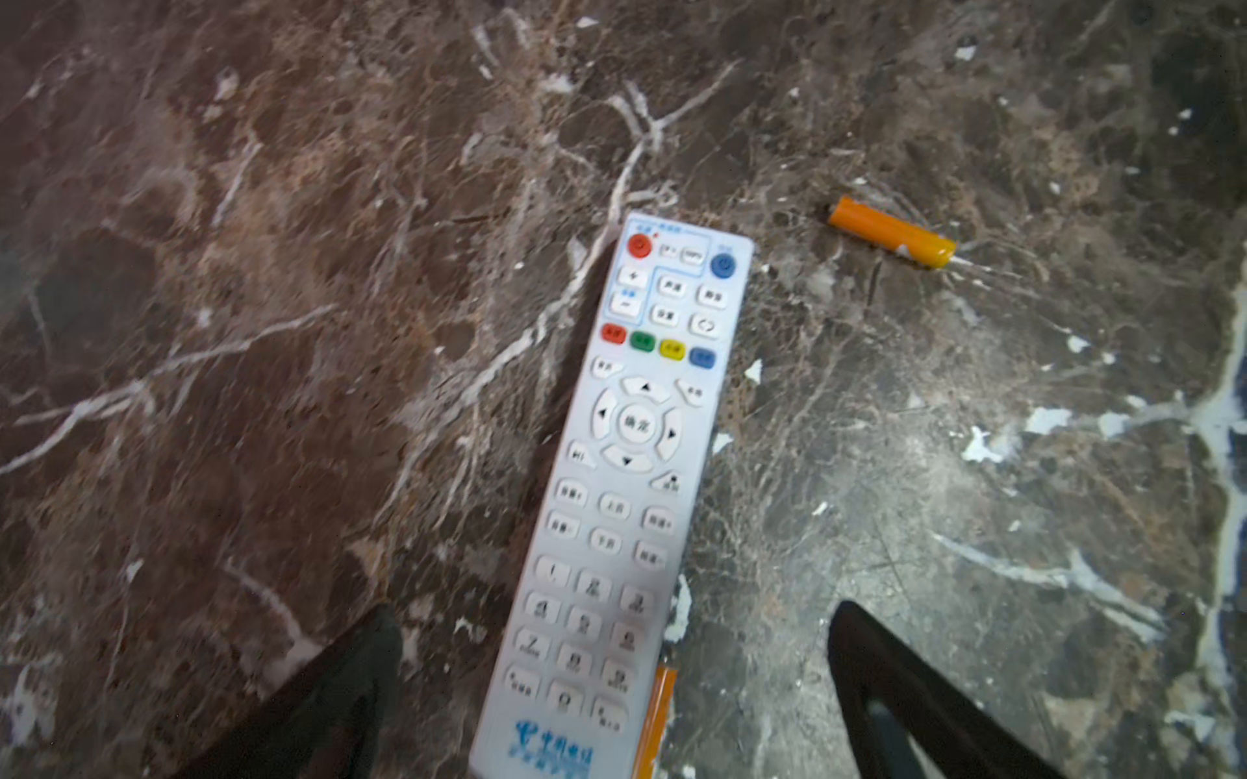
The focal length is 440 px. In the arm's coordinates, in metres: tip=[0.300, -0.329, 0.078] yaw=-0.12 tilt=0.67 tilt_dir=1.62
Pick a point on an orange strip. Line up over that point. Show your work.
Orange strip: at (664, 680)
Where the gripper would land: (627, 574)
Offset right in the picture: about 0.011 m
Offset up in the picture: about -0.034 m
Picture right, in the arm's axes = (cos(yaw), sin(yaw)) = (cos(-0.12), sin(-0.12)) = (0.993, -0.120)
Picture up, in the arm's axes = (-sin(yaw), cos(yaw)) = (0.120, 0.993)
Move = offset right * picture right + offset up * picture up = 0.011 * (0.993, -0.120) + (-0.034) * (0.120, 0.993) = (0.007, -0.035) m
Target = tip + move = (0.300, -0.329) + (0.007, -0.035) = (0.307, -0.364) m
Distance to move = sqrt(0.007^2 + (-0.035)^2) = 0.036 m
Already lined up (within 0.02 m)? 0.036 >= 0.02, so no
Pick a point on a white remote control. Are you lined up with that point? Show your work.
White remote control: at (582, 642)
Where the gripper would land: (627, 574)
Offset right in the picture: about -0.014 m
Offset up in the picture: about -0.019 m
Picture right, in the arm's axes = (cos(yaw), sin(yaw)) = (cos(-0.12), sin(-0.12)) = (0.993, -0.120)
Picture up, in the arm's axes = (-sin(yaw), cos(yaw)) = (0.120, 0.993)
Move = offset right * picture right + offset up * picture up = -0.014 * (0.993, -0.120) + (-0.019) * (0.120, 0.993) = (-0.016, -0.017) m
Target = tip + move = (0.300, -0.329) + (-0.016, -0.017) = (0.284, -0.346) m
Distance to move = sqrt((-0.016)^2 + (-0.017)^2) = 0.023 m
Lined up (within 0.02 m)? 0.023 >= 0.02, so no
